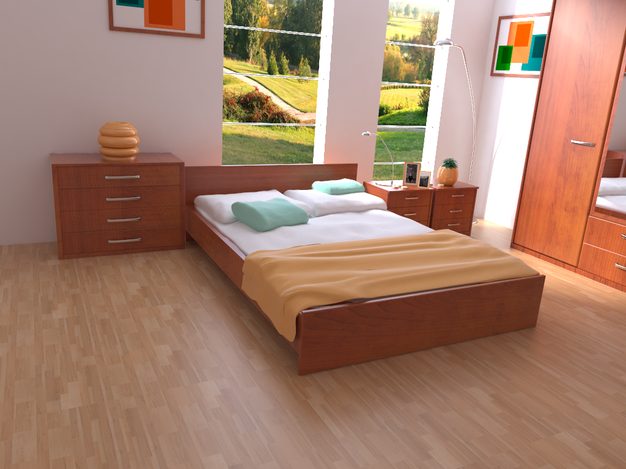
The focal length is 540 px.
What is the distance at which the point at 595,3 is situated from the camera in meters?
3.58

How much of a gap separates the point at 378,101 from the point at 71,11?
244 centimetres

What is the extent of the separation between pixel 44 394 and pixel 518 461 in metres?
1.76

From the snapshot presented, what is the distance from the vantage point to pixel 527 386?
235 centimetres

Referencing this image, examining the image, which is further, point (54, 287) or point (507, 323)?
point (54, 287)

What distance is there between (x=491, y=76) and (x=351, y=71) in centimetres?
144

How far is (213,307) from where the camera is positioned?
293 cm

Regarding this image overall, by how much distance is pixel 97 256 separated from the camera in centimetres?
358

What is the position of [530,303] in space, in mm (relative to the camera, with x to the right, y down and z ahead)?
(1153, 365, 2875)

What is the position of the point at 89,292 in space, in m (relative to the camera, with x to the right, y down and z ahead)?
(-1.24, 0.32, 3.02)

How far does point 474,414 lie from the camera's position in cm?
213

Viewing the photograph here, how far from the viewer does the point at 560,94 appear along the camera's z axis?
3871mm

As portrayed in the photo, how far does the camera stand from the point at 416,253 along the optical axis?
2.95m

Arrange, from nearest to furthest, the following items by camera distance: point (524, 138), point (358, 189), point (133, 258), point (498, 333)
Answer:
point (498, 333), point (133, 258), point (358, 189), point (524, 138)

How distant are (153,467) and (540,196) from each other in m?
3.40

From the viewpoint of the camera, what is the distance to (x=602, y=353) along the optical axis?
270cm

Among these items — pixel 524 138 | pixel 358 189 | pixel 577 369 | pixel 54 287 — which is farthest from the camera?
pixel 524 138

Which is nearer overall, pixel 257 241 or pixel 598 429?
pixel 598 429

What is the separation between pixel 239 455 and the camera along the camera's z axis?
1.82 meters

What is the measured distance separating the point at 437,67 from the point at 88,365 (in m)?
4.02

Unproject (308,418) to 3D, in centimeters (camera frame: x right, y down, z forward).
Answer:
(-2, 69, 204)

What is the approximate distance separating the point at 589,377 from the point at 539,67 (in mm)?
2995

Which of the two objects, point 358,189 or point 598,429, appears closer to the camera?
point 598,429
